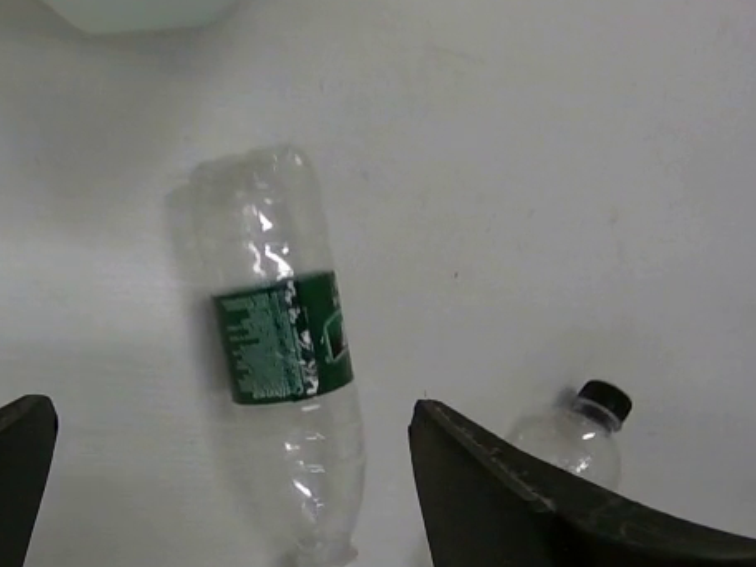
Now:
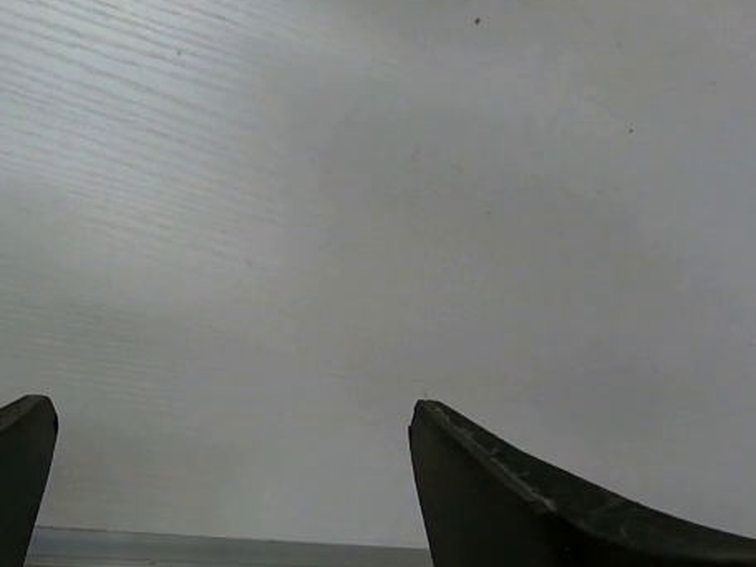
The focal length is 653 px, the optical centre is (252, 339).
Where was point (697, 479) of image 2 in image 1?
out of view
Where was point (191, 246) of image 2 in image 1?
hidden
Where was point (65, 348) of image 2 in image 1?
out of view
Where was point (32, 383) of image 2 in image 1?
out of view
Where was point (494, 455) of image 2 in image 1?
on the gripper
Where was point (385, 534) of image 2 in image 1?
out of view
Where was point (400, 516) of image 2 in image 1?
out of view
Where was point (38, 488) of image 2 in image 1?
on the gripper
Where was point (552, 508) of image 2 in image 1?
on the gripper
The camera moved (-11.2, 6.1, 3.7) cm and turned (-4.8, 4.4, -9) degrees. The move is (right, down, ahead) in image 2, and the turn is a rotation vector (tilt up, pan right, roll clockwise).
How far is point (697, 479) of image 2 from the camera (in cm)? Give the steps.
Same point in image 1: out of view, so can't triangulate
Depth ≈ 43.5 cm
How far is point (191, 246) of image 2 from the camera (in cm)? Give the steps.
Same point in image 1: hidden, so can't triangulate
Depth ≈ 28.3 cm
